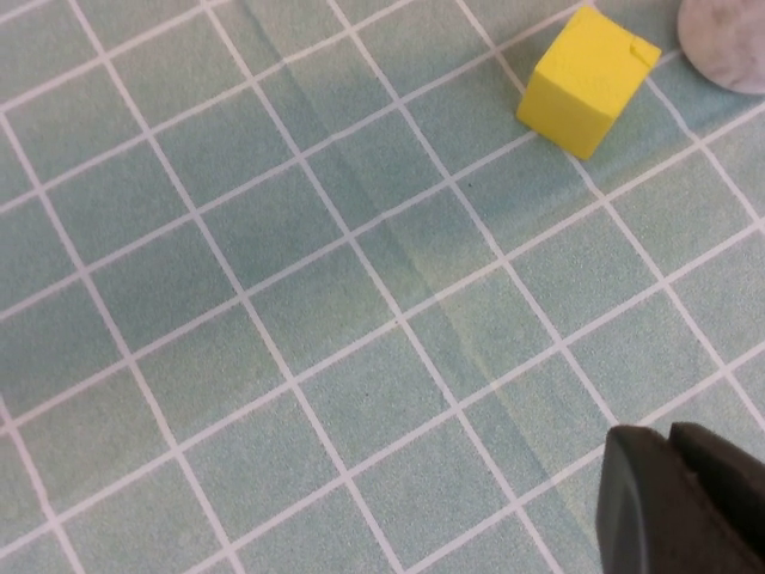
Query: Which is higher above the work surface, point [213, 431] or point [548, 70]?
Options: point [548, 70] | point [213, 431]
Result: point [548, 70]
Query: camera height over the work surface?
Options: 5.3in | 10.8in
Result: 10.8in
